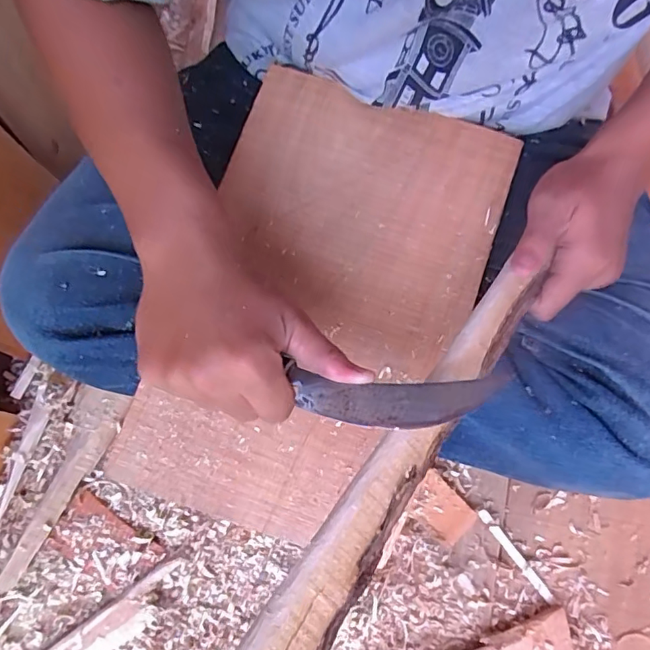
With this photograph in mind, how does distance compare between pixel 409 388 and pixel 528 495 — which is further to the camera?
pixel 528 495

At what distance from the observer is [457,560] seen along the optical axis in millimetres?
502

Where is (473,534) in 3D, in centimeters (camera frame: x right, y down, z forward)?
(15.0, 21.1, 51.0)

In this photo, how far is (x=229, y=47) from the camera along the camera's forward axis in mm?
475

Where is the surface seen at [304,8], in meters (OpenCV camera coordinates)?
(-0.014, -0.219, 0.373)

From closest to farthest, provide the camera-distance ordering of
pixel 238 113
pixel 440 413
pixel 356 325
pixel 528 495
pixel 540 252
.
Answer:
pixel 440 413
pixel 540 252
pixel 356 325
pixel 238 113
pixel 528 495

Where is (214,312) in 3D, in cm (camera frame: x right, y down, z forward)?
(-5.6, -0.6, 26.3)

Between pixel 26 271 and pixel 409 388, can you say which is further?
pixel 26 271

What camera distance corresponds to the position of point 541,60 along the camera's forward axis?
1.013ft

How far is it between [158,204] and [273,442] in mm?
163

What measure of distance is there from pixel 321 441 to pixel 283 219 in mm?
161

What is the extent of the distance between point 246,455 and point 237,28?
0.36 m

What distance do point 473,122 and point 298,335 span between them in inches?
9.53

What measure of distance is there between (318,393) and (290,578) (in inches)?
3.69

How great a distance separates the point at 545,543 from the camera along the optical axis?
510 millimetres

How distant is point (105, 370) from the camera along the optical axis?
0.38 meters

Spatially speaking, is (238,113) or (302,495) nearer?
(302,495)

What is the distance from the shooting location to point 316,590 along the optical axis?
20.8 cm

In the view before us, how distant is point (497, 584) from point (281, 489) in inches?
11.75

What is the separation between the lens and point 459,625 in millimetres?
482

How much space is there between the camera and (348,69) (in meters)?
0.39

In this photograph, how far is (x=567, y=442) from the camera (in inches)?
13.17

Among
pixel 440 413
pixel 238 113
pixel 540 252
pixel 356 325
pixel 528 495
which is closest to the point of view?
pixel 440 413
